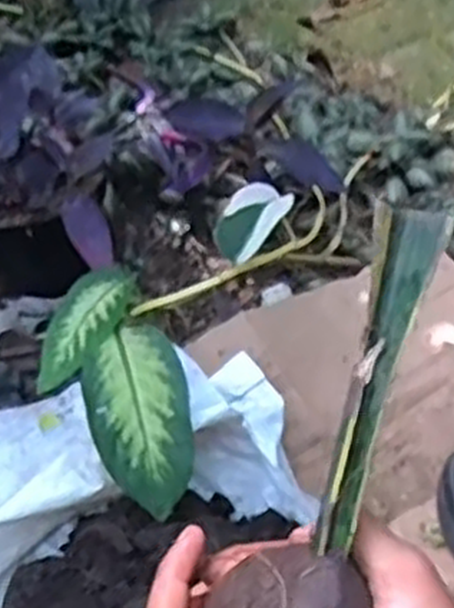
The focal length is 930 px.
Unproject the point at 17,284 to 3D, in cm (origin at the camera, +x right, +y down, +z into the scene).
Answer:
(-22.2, -1.9, 102.2)

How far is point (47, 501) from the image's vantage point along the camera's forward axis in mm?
710

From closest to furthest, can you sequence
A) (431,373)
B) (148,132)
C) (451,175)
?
(431,373)
(148,132)
(451,175)

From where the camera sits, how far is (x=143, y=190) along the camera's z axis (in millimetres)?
1133

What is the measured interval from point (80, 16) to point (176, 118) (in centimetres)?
51.1

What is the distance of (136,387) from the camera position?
691mm

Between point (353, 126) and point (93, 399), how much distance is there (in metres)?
0.56

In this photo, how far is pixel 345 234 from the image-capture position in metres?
1.01

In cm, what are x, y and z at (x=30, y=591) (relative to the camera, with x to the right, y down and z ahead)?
(-14.7, 21.6, 69.4)

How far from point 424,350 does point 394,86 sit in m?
0.47

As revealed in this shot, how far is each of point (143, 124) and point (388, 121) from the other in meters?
0.33

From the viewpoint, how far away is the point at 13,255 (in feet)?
3.30

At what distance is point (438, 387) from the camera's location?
2.751ft

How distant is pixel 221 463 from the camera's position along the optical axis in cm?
79.9

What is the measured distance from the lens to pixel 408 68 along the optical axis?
1222 mm

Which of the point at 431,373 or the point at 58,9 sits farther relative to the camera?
the point at 58,9

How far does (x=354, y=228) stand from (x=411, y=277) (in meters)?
0.69

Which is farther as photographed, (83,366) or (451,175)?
(451,175)

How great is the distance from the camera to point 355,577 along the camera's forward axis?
0.32 meters

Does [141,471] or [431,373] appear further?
[431,373]

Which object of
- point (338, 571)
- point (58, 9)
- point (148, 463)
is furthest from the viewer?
point (58, 9)

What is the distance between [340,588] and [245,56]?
1.07 metres

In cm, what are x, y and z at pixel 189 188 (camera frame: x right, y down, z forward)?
(-4.0, -12.7, 106.4)
